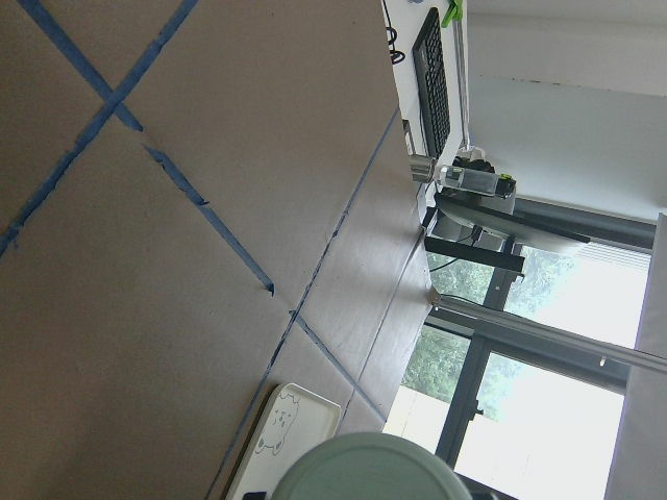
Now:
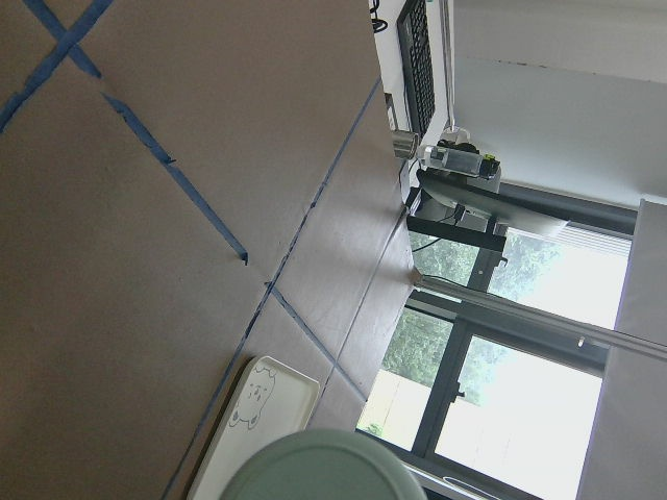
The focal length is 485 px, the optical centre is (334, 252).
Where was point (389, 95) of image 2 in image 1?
[406, 121]
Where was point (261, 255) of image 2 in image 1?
[286, 285]
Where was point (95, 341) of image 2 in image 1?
[133, 376]
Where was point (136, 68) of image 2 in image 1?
[173, 119]
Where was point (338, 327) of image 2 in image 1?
[358, 350]
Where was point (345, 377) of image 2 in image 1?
[365, 399]
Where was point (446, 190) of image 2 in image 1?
[463, 211]
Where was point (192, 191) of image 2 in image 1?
[223, 229]
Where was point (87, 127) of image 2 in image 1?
[129, 177]
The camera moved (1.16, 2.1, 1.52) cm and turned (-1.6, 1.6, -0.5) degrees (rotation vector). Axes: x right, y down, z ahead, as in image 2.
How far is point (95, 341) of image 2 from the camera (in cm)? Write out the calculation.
Match in image 1: (133, 376)
Lens distortion: small
Corrected for the turn = (133, 376) rotated by (1.6, -1.6, 0.5) degrees = (117, 361)
Parallax in x = 117 - 95 = 22 px
Pixels from centre = 117 - 334 = -217 px
Depth = (focal length * move right - pixels from centre * move ahead) / parallax = (485 * 1.16 - (-217) * 1.52) / 22 = (562.6 - (-329.84)) / 22 = 892.44 / 22 = 40.6 cm
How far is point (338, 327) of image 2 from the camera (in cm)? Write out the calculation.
Match in image 1: (358, 350)
Lens distortion: small
Corrected for the turn = (358, 350) rotated by (1.6, -1.6, 0.5) degrees = (344, 336)
Parallax in y = 336 - 327 = 9 px, too small to triangulate
Depth ≈ 94.8 cm
